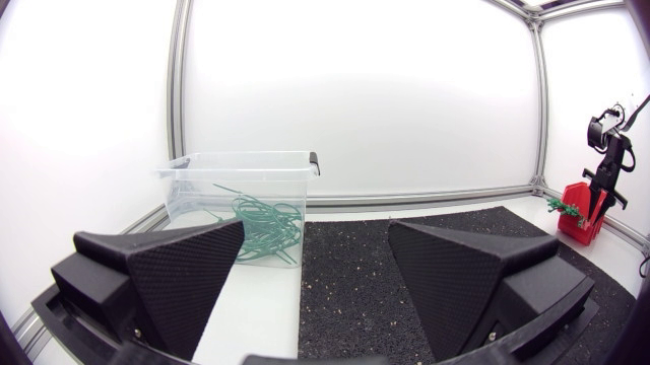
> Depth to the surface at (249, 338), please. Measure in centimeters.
About 20.9 cm.
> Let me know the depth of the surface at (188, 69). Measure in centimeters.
Approximately 56.0 cm.
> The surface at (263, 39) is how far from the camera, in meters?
It's roughly 0.552 m from the lens.
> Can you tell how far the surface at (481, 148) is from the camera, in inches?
24.8 in from the camera.
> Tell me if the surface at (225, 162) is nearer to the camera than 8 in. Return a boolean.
false
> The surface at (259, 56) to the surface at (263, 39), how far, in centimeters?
Approximately 5.2 cm.
